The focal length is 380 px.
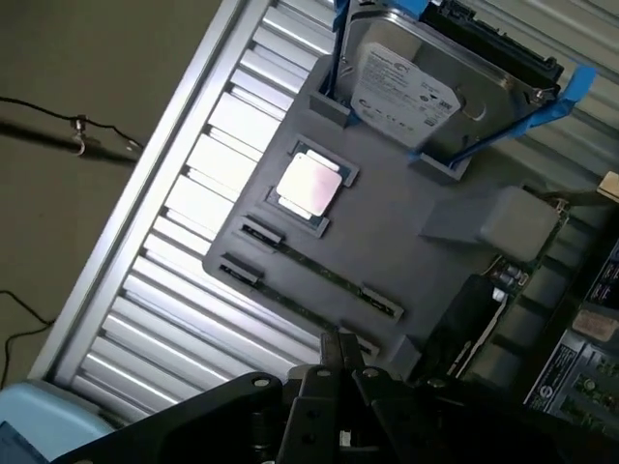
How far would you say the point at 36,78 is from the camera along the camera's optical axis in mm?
1202

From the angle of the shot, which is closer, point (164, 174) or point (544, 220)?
point (544, 220)

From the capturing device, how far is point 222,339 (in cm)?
32.8

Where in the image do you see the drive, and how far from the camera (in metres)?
(406, 88), 0.215 metres

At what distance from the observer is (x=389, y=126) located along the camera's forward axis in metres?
0.28

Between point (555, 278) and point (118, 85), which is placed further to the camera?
point (118, 85)

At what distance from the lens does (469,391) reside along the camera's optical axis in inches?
3.92

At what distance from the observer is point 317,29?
0.32 meters

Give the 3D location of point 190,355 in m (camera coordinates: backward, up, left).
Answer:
(-0.329, -0.103, 0.103)

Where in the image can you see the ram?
(319, 272)

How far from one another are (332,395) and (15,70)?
156.3 cm

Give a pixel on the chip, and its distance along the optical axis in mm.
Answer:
[309,185], 300 mm

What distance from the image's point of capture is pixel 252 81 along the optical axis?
320 millimetres

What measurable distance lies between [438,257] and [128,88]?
1197mm

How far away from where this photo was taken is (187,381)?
332 mm

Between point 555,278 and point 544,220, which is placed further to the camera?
point 555,278

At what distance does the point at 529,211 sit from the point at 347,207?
15.5 centimetres

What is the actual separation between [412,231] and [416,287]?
46 mm

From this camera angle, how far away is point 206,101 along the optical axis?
1.054 ft

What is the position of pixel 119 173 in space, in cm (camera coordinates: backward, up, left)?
(-119.3, 19.9, 59.8)
